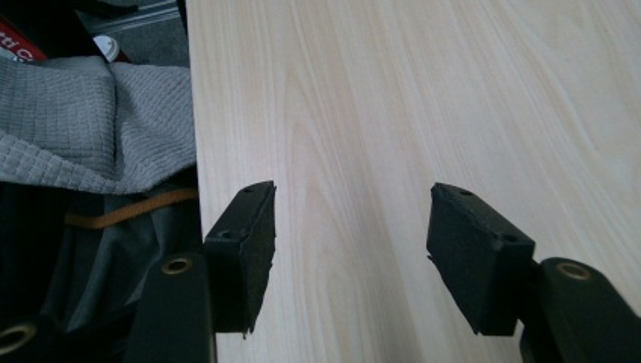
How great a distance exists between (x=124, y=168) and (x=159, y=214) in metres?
0.055

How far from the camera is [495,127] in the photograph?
19.3 cm

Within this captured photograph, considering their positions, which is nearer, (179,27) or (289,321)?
(289,321)

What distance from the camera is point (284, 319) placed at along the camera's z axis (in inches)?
6.88

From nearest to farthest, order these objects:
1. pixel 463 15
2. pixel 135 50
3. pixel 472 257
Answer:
pixel 472 257 → pixel 463 15 → pixel 135 50

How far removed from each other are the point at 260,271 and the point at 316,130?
13.6 centimetres

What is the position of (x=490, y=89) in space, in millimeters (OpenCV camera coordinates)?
(105, -56, 200)

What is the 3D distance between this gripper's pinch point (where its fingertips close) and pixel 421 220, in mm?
85

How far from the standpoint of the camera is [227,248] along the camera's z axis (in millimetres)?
69

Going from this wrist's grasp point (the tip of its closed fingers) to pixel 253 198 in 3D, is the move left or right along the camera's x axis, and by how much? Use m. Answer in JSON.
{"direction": "left", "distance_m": 0.027}

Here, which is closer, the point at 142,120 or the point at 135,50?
the point at 142,120

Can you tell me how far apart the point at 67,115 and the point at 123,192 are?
90mm

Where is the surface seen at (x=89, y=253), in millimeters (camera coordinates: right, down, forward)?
(-188, 59, 266)

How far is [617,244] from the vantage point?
0.166 meters

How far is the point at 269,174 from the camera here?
7.93 inches

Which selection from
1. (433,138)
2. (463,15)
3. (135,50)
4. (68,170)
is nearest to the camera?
(433,138)

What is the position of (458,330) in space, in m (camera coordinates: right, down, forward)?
(0.069, 0.074, 0.163)

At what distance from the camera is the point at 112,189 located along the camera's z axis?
0.263 m

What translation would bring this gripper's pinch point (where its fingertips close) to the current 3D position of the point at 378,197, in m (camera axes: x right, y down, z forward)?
(0.025, 0.003, 0.076)

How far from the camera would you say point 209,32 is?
0.243 meters

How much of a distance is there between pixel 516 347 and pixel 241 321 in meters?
0.149

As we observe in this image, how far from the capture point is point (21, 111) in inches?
10.93

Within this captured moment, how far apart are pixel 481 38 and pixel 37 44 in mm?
510

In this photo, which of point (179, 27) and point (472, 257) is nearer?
point (472, 257)

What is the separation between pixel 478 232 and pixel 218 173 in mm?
166

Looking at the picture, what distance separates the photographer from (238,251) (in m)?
0.069

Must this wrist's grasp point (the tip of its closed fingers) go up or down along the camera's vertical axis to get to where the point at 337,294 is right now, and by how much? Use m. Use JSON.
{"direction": "down", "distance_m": 0.054}
